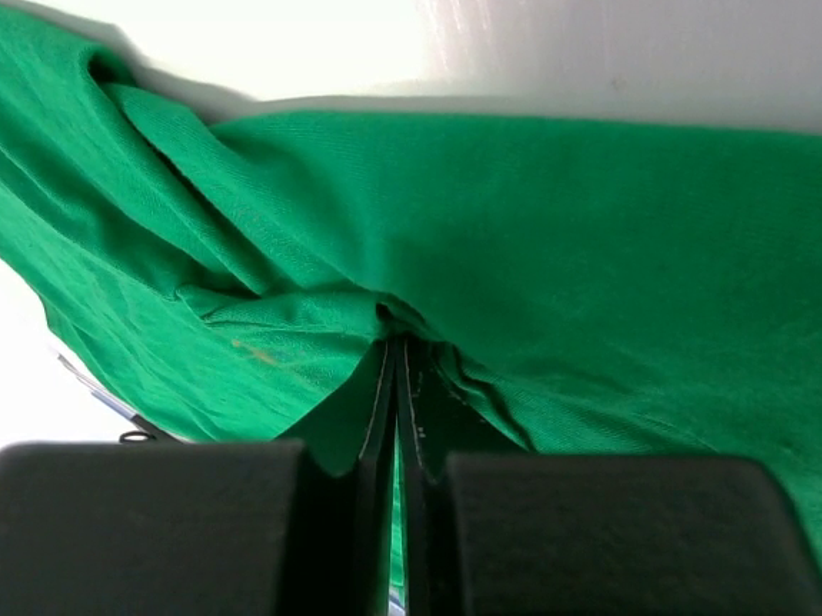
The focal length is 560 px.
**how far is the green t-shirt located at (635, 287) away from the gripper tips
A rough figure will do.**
Something like 7 cm.

